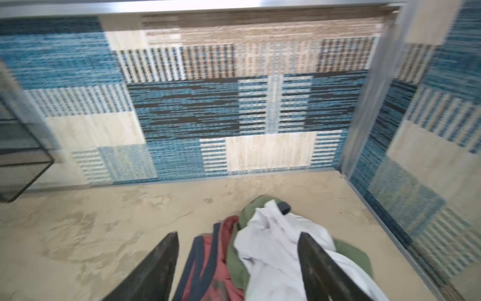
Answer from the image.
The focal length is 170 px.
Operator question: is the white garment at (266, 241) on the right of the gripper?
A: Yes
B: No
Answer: A: Yes
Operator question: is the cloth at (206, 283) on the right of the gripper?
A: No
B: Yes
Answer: A: No
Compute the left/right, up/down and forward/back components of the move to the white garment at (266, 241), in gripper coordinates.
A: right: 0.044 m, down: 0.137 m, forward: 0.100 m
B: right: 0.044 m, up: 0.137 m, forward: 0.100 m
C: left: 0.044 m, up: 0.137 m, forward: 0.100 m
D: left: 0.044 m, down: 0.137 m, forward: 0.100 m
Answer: A: right: 0.044 m, down: 0.137 m, forward: 0.100 m
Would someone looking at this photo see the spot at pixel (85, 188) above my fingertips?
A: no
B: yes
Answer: B: yes
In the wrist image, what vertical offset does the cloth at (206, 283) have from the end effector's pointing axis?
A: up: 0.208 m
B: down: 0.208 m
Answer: B: down: 0.208 m
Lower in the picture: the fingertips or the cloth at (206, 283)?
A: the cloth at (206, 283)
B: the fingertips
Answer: A: the cloth at (206, 283)
